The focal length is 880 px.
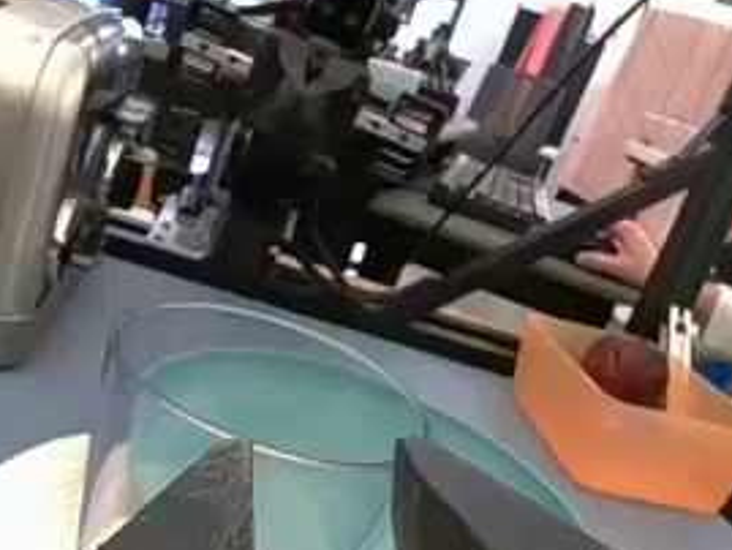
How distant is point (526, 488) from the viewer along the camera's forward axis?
0.546 metres

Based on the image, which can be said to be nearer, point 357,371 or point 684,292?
point 357,371

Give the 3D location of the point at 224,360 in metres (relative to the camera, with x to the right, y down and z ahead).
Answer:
(-0.044, 0.026, 0.267)

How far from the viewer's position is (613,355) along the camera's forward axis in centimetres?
78.2

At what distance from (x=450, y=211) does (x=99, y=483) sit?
0.925 metres

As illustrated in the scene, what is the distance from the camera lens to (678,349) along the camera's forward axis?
82.2 centimetres

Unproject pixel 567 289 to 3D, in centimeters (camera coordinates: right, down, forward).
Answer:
(23.0, 1.9, 106.4)

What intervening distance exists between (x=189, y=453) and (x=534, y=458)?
20.26 inches

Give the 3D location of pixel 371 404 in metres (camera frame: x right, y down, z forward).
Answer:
(0.001, 0.038, 0.257)

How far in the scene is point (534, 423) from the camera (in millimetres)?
743

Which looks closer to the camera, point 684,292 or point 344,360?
point 344,360

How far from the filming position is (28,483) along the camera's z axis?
393mm

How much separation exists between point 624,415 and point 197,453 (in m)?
0.497

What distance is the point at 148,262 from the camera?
2.591 ft

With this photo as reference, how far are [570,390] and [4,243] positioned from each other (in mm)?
435

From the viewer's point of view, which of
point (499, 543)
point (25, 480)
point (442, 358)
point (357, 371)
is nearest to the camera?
point (499, 543)

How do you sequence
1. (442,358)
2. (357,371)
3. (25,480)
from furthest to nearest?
(442,358), (25,480), (357,371)

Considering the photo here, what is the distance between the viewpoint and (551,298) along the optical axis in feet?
3.488

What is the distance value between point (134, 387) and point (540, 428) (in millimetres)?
567

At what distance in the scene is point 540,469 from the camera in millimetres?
662

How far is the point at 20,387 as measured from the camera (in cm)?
48.7

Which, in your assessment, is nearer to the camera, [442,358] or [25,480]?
[25,480]

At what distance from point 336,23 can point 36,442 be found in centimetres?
34.5
